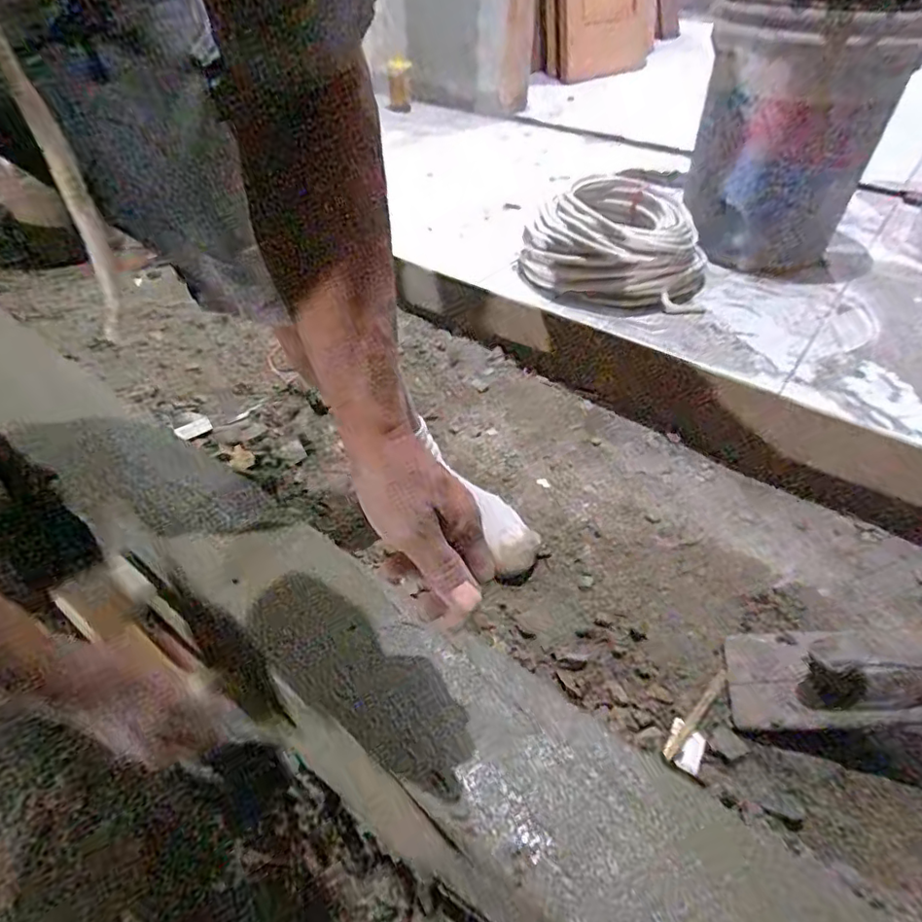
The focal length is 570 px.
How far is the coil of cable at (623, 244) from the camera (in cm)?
97.1
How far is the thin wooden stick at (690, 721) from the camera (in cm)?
58.5
